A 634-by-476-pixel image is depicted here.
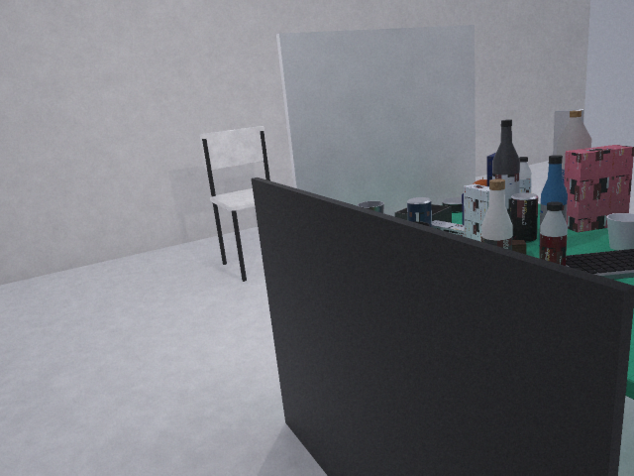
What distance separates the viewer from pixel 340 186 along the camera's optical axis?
63.60 inches

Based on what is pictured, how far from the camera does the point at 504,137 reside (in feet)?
4.639

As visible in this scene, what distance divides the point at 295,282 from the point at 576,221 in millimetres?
775

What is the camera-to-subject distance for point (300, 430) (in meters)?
1.531

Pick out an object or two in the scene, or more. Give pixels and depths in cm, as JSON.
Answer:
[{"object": "cup", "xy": [624, 230], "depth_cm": 115.1}, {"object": "bottle", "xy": [554, 235], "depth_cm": 103.0}]

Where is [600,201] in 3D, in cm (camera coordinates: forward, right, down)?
(131.6, 76.4, -9.7)

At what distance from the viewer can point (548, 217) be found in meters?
1.037

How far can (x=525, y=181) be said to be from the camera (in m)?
1.581

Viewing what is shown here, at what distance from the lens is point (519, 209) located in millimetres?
1272

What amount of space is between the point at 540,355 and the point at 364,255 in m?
0.399

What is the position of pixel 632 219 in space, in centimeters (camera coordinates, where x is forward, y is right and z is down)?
(119.1, 76.9, -4.4)

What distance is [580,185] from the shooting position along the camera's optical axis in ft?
4.244

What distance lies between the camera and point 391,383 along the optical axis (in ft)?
3.172

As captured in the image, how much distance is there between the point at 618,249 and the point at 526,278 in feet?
2.403
